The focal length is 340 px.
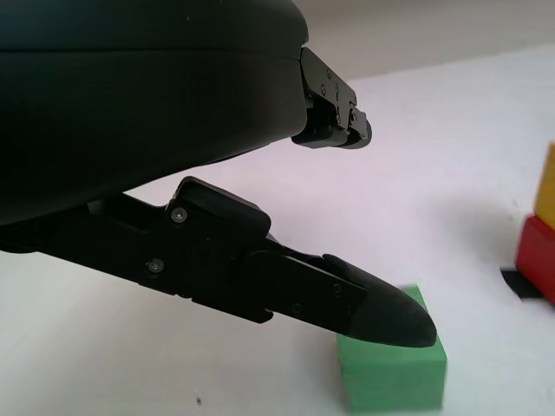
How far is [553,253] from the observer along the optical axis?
0.196 m

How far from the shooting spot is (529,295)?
222 mm

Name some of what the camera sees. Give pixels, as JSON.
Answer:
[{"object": "green block", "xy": [395, 372]}]

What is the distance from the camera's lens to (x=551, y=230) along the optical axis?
198 millimetres

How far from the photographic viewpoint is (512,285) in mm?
230

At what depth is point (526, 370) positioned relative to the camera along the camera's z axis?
18.9 centimetres

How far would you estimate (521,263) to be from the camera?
8.94 inches
